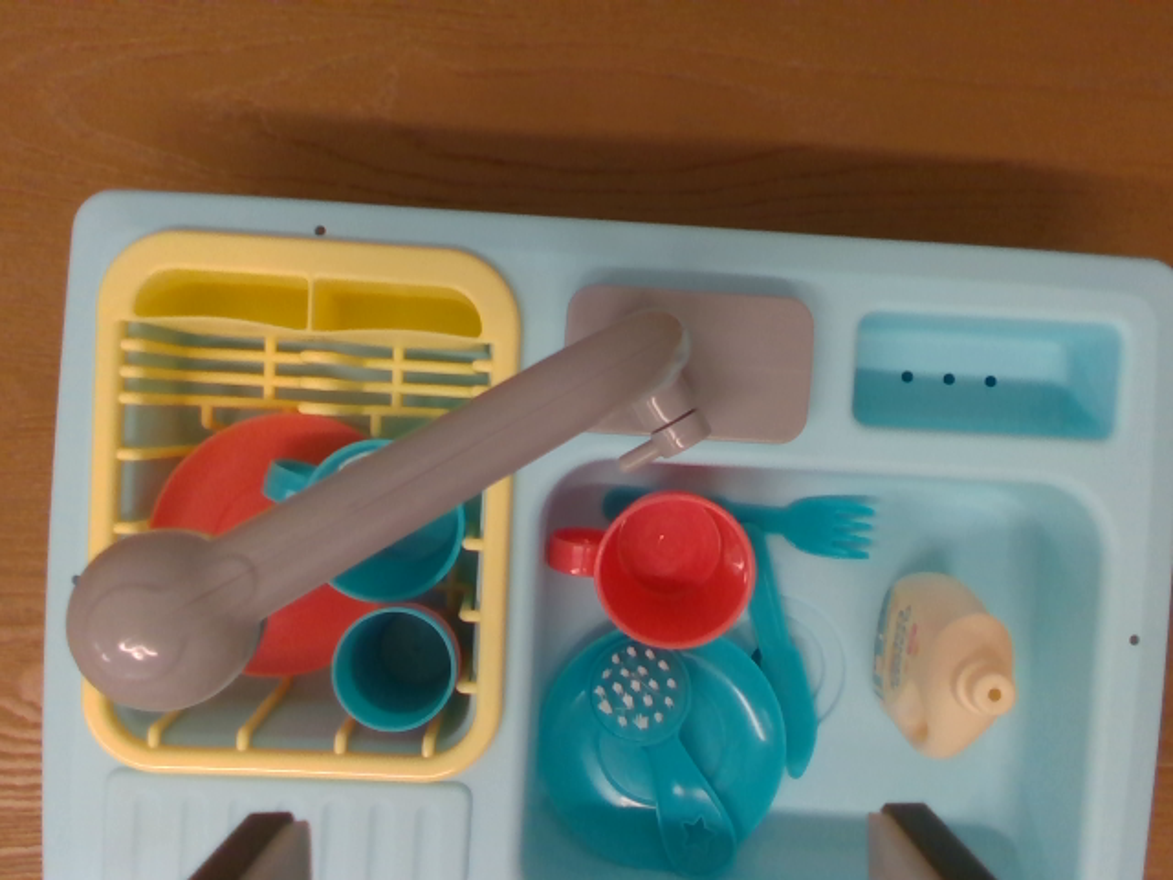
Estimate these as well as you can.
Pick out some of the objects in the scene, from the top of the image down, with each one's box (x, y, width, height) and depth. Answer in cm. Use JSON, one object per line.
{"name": "toy kitchen sink", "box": [44, 192, 1129, 688], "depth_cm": 41.6}
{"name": "yellow dish rack", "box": [82, 231, 437, 550], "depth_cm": 41.4}
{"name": "red plate", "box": [150, 414, 229, 262], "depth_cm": 40.4}
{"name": "teal cup", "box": [264, 440, 202, 163], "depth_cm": 40.0}
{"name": "teal fork", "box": [603, 488, 271, 71], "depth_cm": 44.8}
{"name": "red cup", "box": [546, 491, 211, 158], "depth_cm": 44.8}
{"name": "beige soap bottle", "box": [872, 574, 143, 183], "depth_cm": 37.7}
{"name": "teal cup", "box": [332, 605, 128, 127], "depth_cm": 41.7}
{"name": "teal plate", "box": [537, 632, 249, 239], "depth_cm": 44.8}
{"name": "teal slotted spoon", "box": [592, 642, 145, 232], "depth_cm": 42.7}

